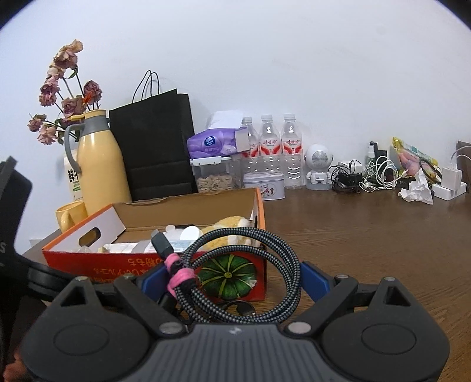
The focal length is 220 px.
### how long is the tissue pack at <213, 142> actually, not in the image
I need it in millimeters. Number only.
161

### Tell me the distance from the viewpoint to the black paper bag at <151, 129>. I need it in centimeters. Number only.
55.4

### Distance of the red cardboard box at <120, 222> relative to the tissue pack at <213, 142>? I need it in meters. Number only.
0.293

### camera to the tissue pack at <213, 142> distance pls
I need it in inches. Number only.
20.4

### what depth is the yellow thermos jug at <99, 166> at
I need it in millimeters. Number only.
459

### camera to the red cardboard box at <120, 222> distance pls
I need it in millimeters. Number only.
449

